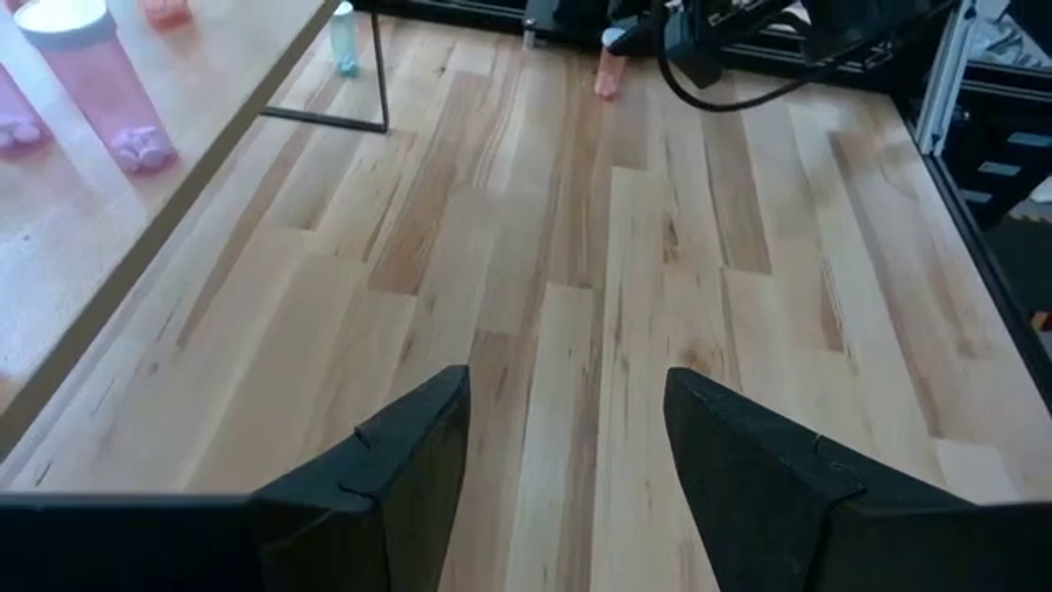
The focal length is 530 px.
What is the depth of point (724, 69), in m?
0.596
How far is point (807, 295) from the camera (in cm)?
41.3
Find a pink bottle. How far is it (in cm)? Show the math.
Location: (86, 71)
Edges: (74, 101), (128, 61)
Apparent size = sqrt((128 - 74)^2 + (101 - 61)^2) = 67 px
Actual size: about 2.5 cm
Depth = focal length * actual size / apparent size = 530 * 2.5 / 67 = 19.8 cm
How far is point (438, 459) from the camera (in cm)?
7.7
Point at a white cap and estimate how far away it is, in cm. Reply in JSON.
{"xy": [50, 27], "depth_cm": 17.4}
